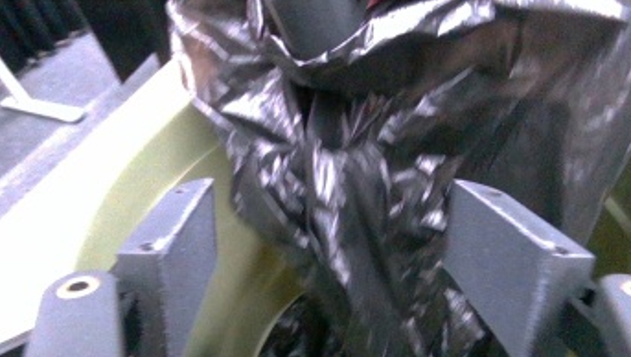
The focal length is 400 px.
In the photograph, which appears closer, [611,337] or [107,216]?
[611,337]

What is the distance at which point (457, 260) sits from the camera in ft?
0.312

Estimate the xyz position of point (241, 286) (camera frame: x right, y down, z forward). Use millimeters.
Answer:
(-43, 63, 232)

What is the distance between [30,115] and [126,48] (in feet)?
2.279

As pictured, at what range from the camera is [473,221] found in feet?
0.292

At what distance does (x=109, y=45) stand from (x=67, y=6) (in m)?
1.039

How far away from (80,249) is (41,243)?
0.322m

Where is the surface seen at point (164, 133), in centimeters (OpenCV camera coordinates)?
(-7.1, -2.1, 18.4)

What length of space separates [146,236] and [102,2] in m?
1.674

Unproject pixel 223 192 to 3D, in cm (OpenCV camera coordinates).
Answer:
(-5.2, 0.8, 22.1)

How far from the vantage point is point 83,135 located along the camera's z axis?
167.8 cm

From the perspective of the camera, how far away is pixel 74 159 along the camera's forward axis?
0.484 meters

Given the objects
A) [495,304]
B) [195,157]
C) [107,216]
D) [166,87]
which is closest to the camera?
[495,304]

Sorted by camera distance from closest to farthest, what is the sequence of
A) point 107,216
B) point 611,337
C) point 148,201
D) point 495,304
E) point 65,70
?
1. point 611,337
2. point 495,304
3. point 107,216
4. point 148,201
5. point 65,70

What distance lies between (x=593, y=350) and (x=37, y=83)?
8.375 feet

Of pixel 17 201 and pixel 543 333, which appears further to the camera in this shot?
pixel 17 201

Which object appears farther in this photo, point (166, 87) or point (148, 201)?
point (166, 87)

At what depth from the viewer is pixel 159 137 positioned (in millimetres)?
182

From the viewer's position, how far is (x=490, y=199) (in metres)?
0.086

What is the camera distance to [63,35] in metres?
2.271

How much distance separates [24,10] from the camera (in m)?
2.061

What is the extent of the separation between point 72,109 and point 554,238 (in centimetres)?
210.4

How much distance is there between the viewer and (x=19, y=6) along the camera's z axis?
203.9cm
